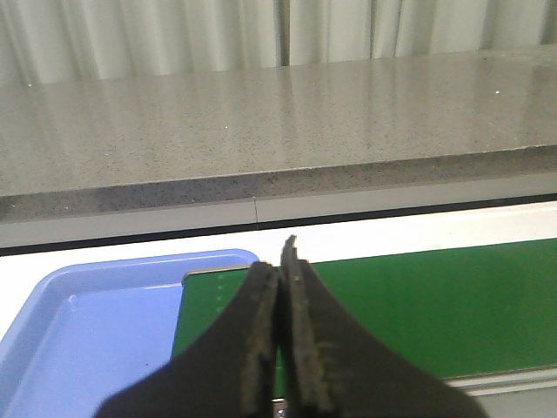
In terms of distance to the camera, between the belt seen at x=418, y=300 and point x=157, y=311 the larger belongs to point x=157, y=311.
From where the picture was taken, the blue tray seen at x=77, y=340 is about 457 mm away.
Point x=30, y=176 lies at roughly 615 mm from the camera.
